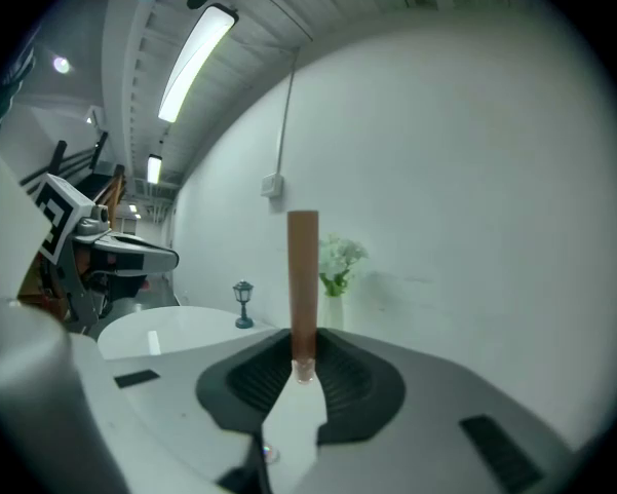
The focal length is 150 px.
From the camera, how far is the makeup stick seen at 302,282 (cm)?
8.6 centimetres.
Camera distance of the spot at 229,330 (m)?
0.499 metres.
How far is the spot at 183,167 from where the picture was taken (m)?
2.357 metres.
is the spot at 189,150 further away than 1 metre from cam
Yep.
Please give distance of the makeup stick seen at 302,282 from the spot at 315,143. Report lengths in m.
0.591 metres.
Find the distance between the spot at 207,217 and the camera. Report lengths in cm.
115.3 centimetres.
